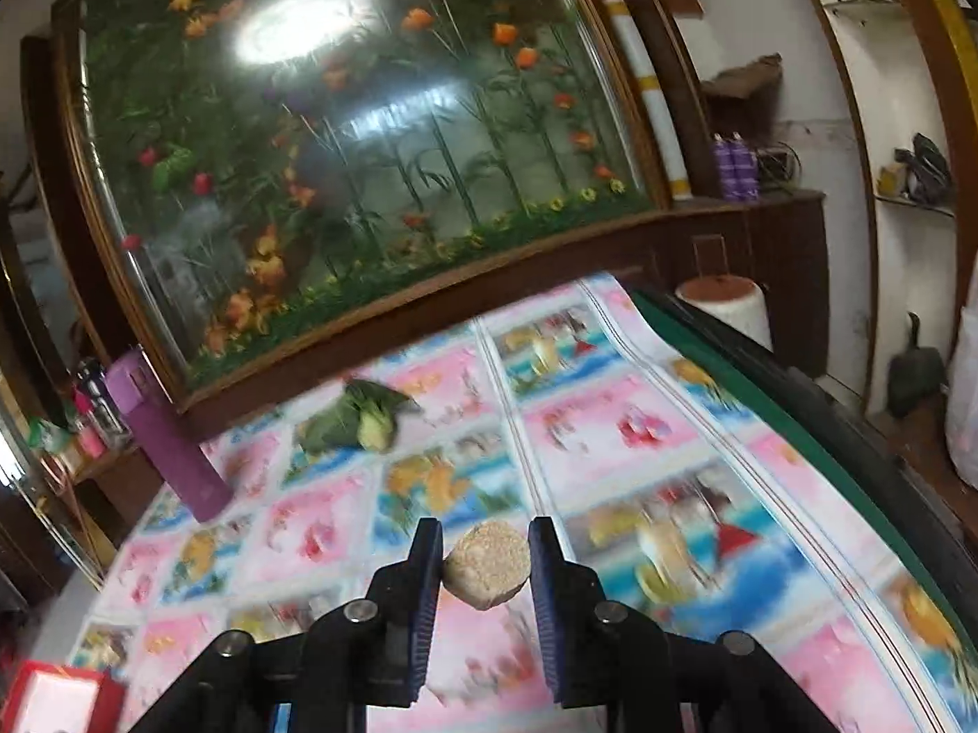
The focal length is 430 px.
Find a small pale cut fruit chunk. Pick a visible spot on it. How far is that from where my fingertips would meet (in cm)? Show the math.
Where the fingertips would meet: at (485, 542), depth ≈ 12.9 cm
Small pale cut fruit chunk: at (488, 563), depth ≈ 11.5 cm
Ahead = object depth − fingertip depth = 11.5 − 12.9 = -1.4 cm
Right of the fingertips ≈ 0.1 cm
Down from the fingertips ≈ 0.2 cm
Straight-line distance = √(ahead² + right² + down²) = √((-1.4)² + 0.1² + 0.2²) = 1.4 cm
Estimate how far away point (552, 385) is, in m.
0.437
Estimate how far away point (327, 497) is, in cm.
40.6
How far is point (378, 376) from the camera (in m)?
0.547
